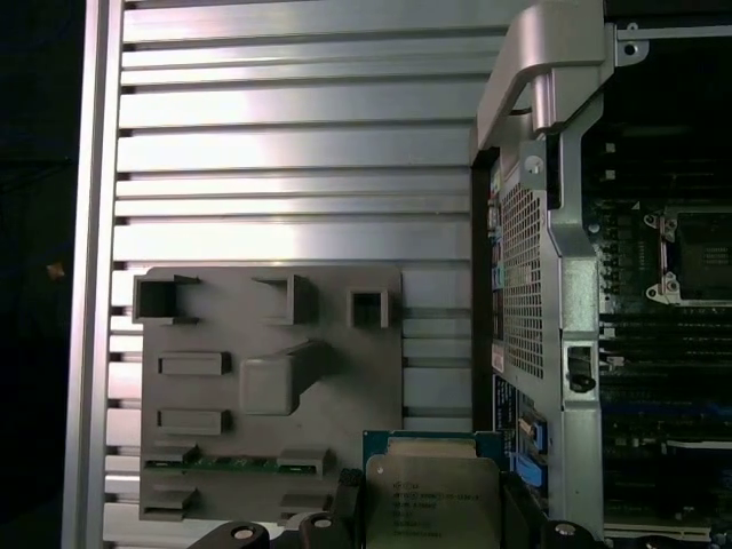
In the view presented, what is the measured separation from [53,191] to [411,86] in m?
1.287

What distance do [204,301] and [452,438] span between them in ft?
0.947

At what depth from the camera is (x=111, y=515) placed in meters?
0.380

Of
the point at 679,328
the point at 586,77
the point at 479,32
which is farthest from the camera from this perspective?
the point at 479,32

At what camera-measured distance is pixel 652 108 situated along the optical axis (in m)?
0.292

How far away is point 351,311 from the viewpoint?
329mm

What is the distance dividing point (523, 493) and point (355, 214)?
285 mm

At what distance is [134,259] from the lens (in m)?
0.393

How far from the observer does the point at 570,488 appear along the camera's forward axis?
0.629ft

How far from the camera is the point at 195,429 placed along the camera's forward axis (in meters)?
0.360

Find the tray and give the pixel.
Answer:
(276, 344)

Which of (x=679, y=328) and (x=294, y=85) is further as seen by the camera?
(x=294, y=85)

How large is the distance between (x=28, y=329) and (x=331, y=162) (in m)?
1.281

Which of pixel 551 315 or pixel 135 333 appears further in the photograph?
pixel 135 333

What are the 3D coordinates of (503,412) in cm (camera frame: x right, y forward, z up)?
(10.3, 34.0, -10.0)

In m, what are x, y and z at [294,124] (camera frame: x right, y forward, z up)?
(-0.062, 0.387, 0.134)

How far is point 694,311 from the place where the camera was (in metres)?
0.332

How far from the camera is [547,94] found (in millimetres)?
210

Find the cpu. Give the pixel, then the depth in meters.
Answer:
(434, 495), 0.131 meters
